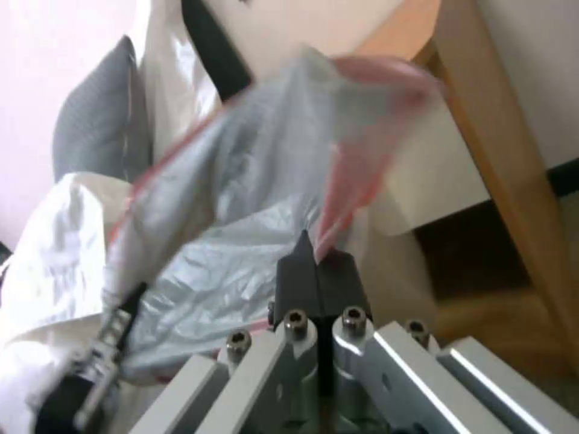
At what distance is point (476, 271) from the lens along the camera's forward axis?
0.57 m

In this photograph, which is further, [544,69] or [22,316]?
[544,69]

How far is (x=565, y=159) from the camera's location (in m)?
0.63

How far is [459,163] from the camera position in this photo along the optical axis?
0.35 metres

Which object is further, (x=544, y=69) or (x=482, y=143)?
(x=544, y=69)

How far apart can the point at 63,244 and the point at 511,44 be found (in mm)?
786

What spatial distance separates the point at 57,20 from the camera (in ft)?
2.81

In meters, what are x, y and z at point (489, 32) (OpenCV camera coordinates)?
(0.387, -0.270, 0.564)

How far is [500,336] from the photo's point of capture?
1.615 ft

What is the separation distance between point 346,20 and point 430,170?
40.1 centimetres

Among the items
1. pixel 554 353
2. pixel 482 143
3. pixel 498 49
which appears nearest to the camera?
pixel 482 143

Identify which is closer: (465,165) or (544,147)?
(465,165)

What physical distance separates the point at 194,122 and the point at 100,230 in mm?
397

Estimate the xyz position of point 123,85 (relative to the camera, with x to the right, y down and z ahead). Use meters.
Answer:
(-0.367, -0.217, 0.636)

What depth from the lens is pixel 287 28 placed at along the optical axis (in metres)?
0.71

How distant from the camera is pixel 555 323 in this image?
1.331 ft

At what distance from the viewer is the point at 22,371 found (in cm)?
35.5

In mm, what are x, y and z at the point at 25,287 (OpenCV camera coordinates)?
(-329, 66, 358)

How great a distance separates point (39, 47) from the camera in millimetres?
928

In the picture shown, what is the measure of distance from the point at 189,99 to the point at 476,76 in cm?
60.0

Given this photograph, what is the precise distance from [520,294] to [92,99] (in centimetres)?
85.9

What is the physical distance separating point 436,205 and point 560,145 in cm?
44.3

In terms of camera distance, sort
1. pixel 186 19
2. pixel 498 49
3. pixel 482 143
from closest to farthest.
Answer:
pixel 482 143
pixel 498 49
pixel 186 19
